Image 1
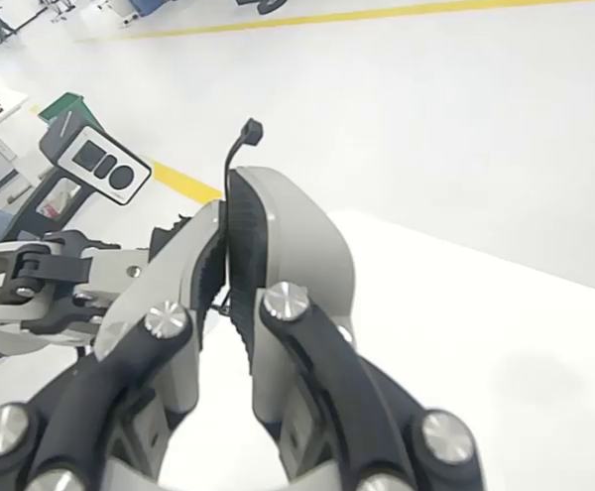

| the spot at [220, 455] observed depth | 441 millimeters |
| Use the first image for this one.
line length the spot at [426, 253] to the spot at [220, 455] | 296 millimeters |
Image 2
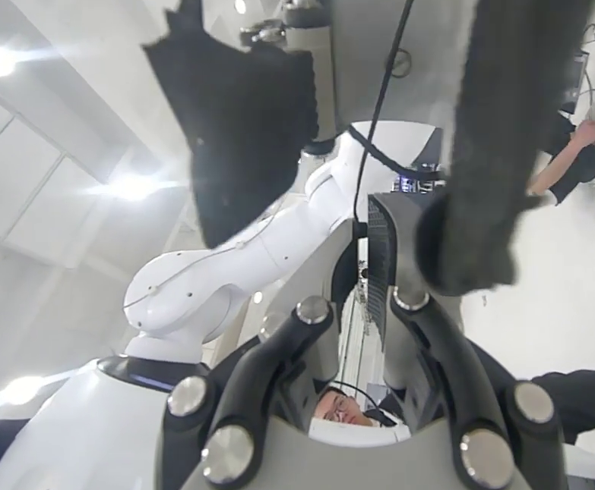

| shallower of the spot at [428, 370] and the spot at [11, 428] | The spot at [428, 370] |
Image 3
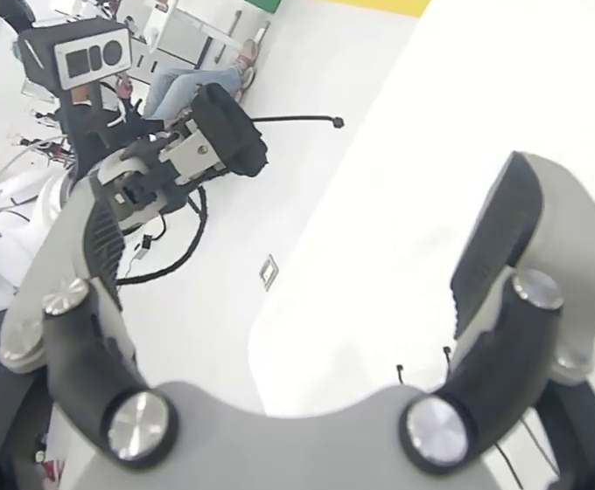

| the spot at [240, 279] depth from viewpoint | 2082 millimeters |
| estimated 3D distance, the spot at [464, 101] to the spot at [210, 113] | 296 millimeters |
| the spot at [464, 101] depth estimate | 384 millimeters |
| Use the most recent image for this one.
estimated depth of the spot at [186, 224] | 2799 millimeters |
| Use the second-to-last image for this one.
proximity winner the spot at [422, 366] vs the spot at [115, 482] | The spot at [422, 366] |
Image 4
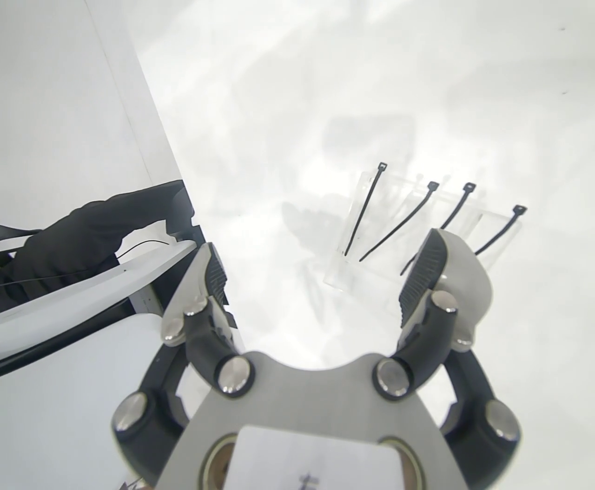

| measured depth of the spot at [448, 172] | 153 millimeters |
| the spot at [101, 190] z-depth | 1446 millimeters |
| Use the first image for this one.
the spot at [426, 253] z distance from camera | 510 millimeters |
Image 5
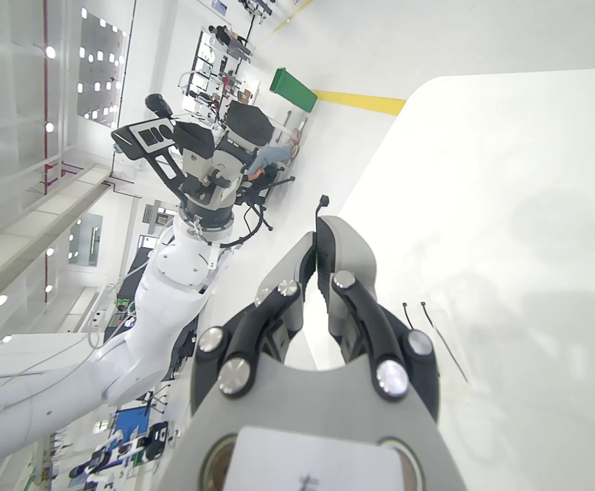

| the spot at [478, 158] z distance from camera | 291 millimeters |
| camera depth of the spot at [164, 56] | 5843 millimeters |
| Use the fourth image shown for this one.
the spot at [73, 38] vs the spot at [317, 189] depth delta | 962 millimeters |
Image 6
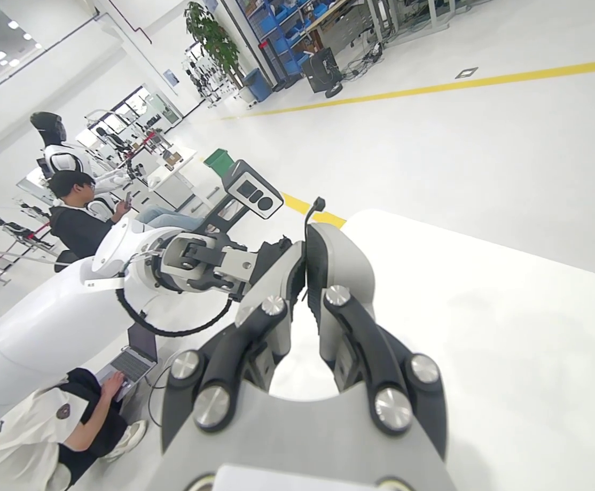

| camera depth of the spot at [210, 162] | 2436 millimeters |
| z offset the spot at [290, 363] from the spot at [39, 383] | 149 millimeters |
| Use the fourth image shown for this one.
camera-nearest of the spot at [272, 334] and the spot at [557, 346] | The spot at [557, 346] |
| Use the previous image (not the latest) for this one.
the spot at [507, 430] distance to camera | 208 millimeters |
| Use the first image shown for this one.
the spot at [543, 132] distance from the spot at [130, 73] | 3344 millimeters |
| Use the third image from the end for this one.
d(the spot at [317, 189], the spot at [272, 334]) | 199 millimeters |
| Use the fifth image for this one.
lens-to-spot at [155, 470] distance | 3797 millimeters |
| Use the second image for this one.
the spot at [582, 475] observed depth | 373 millimeters |
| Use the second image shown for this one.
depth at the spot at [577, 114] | 1584 millimeters |
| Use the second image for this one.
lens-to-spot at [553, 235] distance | 1806 millimeters |
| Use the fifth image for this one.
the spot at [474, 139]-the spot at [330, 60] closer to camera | The spot at [474, 139] |
